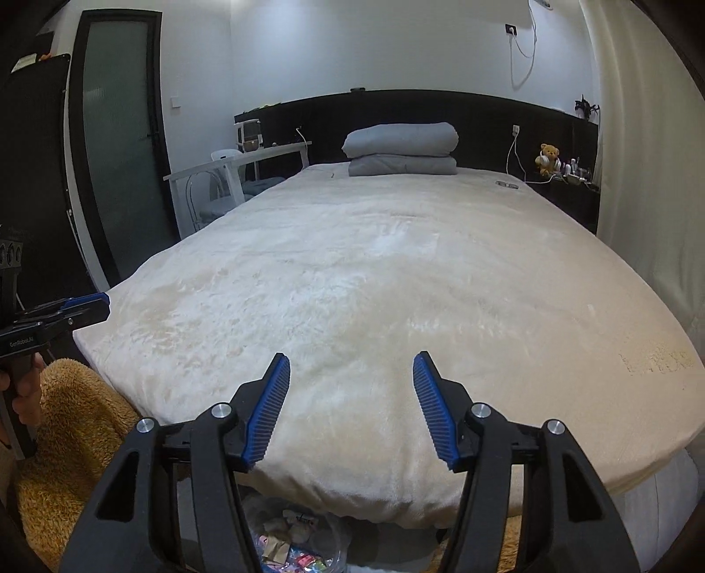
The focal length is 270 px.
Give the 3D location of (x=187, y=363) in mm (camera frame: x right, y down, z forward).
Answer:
(-241, 106, 343)

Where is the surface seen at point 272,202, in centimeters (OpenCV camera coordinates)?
(-31.7, -37.3, 105.2)

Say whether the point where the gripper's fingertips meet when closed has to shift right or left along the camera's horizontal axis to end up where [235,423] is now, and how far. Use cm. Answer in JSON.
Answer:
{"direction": "left", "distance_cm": 3.7}

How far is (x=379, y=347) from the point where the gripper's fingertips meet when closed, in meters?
0.220

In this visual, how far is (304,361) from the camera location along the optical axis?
33.6 cm

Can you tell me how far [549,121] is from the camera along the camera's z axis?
1278 mm

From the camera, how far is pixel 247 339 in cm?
37.9

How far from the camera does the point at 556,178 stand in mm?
1315

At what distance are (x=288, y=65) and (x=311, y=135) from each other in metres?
0.702

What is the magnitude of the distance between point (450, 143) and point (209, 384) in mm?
1575

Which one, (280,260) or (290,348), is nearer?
(290,348)

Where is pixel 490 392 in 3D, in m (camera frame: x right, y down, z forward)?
(0.163, 0.116, 0.268)

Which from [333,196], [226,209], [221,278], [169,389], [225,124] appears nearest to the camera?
[169,389]

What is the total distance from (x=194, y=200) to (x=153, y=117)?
69.0 cm

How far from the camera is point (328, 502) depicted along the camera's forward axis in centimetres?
23.4

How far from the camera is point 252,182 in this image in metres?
2.002

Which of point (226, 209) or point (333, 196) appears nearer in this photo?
point (333, 196)

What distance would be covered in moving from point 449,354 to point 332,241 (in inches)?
15.12

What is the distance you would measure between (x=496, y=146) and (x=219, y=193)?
6.814 ft

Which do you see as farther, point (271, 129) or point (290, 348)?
point (271, 129)

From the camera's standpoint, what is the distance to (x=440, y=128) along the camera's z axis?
1.290 m

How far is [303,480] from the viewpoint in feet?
0.746

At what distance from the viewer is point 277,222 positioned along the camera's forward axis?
784 mm

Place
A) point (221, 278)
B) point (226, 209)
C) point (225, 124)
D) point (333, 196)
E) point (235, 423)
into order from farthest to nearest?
point (225, 124) → point (226, 209) → point (333, 196) → point (221, 278) → point (235, 423)

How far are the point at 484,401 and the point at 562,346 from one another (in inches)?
6.67

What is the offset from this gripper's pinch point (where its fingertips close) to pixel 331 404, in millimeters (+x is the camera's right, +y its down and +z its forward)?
(-21, 88, 156)

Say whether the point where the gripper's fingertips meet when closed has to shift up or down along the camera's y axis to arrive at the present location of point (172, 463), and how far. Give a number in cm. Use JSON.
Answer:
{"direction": "down", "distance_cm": 1.8}
